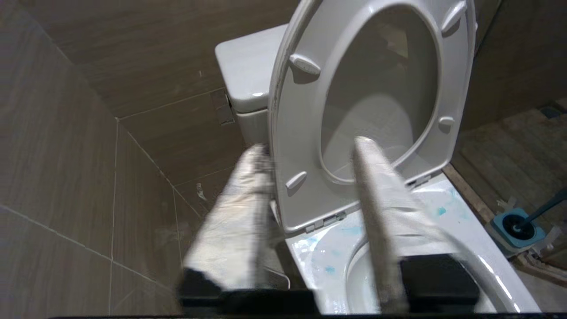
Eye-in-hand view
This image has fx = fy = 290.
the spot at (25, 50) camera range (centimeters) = 43.6
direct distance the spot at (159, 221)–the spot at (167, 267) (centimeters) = 12.0
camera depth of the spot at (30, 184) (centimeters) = 36.2
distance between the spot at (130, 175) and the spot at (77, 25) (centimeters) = 31.3
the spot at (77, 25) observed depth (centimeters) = 50.6
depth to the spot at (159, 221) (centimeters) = 73.0
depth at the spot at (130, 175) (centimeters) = 65.6
